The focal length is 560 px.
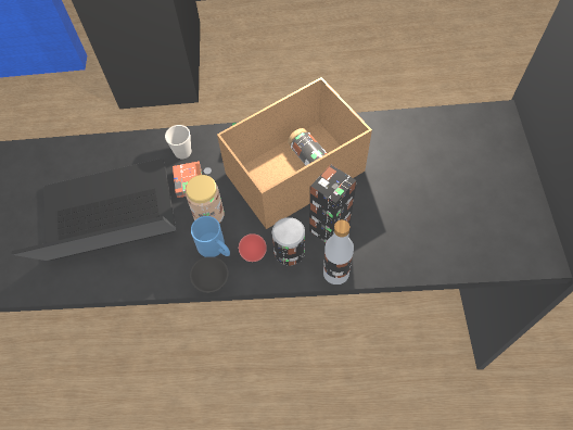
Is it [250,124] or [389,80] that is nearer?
[250,124]

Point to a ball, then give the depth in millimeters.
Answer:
[252, 248], 1288 millimeters

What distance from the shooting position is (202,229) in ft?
4.434

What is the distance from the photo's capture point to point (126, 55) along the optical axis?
2318mm

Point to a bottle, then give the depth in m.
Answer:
[338, 254], 1.177 m

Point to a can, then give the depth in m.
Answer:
(289, 241), 1.242 m

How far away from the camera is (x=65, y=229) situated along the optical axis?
54.40 inches

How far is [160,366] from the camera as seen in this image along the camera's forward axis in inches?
79.14

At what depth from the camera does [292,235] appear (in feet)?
4.099

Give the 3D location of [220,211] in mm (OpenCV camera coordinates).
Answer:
(-161, -10, 1359)

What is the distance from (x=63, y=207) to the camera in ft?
4.642

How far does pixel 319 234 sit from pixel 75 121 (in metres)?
1.721

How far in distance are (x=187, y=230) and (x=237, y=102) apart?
4.409 ft

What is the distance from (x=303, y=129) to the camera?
4.783 ft

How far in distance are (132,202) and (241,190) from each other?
0.286 metres

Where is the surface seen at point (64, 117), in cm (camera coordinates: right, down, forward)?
(-106.6, -46.9, 259.8)

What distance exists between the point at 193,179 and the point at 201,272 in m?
0.222

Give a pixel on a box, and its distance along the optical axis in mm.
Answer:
[330, 201], 1182 mm

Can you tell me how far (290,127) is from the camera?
1.471 meters
